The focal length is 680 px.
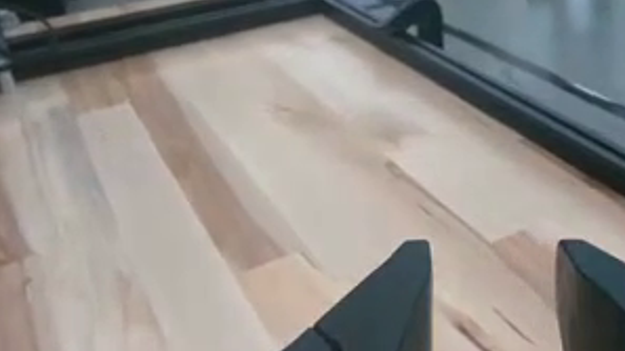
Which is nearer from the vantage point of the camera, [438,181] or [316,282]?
[316,282]

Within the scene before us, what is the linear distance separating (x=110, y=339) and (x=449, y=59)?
35.9cm

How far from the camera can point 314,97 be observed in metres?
0.56

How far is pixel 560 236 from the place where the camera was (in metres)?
0.37

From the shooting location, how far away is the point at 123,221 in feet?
1.46

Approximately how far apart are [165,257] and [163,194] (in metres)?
0.07

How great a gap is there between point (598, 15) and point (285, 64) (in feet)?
9.01

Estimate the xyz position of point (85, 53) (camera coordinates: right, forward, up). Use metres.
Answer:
(-0.208, 0.678, 0.115)

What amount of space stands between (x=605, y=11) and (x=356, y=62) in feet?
9.15

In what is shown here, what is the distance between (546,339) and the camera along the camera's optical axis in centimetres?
31.1

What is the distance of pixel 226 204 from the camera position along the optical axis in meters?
0.45

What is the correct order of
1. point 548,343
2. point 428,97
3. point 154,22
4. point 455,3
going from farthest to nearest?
point 455,3
point 154,22
point 428,97
point 548,343

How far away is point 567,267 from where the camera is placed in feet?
0.31

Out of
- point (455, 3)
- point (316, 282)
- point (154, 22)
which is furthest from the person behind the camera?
point (455, 3)

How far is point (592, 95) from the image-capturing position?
2311 millimetres

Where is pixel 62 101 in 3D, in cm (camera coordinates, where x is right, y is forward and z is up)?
(-20.4, 60.6, 6.2)

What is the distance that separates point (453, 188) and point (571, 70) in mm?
2296

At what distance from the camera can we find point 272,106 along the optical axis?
1.843 ft

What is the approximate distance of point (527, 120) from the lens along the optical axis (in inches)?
18.63

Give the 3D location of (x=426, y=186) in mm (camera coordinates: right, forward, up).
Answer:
(74, 436, -7)

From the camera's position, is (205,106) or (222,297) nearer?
(222,297)

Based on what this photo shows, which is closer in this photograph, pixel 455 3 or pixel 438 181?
pixel 438 181

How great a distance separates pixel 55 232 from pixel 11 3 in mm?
642
